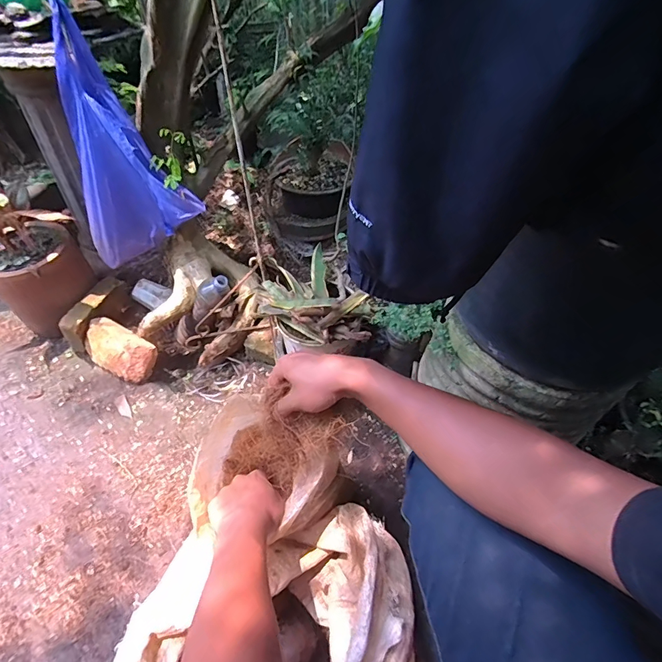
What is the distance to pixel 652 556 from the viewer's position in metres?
0.263

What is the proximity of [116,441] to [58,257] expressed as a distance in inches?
18.46

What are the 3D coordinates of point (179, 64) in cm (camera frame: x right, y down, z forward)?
(-27.0, -47.6, 71.0)

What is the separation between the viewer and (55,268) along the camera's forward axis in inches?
37.93

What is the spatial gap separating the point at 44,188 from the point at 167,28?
0.980 m

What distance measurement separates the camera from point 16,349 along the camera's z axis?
1.077m

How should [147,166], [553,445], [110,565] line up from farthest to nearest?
[147,166]
[110,565]
[553,445]

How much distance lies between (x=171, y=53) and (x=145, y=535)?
2.897ft

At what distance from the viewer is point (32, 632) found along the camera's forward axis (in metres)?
0.673

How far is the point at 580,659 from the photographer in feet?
1.088

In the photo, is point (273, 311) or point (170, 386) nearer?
point (273, 311)

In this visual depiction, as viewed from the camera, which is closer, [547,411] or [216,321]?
[547,411]

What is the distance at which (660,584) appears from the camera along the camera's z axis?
10.05 inches

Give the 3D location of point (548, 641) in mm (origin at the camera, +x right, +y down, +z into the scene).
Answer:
(188, 268, 343)

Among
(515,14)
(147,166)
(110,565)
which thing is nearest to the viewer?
(515,14)

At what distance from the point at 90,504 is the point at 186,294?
0.502m

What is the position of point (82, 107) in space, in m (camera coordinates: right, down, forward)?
(-0.479, -0.431, 0.768)

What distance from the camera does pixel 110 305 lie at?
107.3 centimetres

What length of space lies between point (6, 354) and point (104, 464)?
0.492 m

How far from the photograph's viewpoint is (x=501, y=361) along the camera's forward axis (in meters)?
0.547

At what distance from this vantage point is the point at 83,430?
91.7 cm

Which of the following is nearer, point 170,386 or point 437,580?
point 437,580

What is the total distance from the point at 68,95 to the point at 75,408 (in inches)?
26.58
